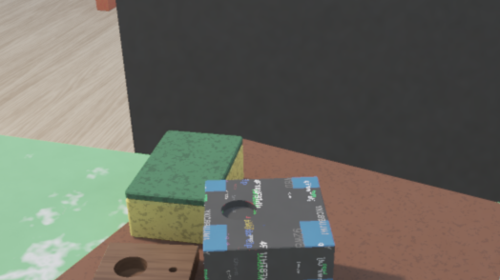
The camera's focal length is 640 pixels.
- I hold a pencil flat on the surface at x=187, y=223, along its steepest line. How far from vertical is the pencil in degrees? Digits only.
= 0
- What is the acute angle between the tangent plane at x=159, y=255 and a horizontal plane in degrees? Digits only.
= 0
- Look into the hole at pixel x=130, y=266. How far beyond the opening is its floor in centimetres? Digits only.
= 1.0
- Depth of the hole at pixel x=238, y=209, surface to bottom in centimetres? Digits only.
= 0.5
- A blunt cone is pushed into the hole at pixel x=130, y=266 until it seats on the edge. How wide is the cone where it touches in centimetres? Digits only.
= 2.1
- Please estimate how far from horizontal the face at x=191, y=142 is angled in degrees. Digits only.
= 0
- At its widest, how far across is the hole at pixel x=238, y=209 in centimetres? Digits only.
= 2.1
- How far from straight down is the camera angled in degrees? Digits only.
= 63
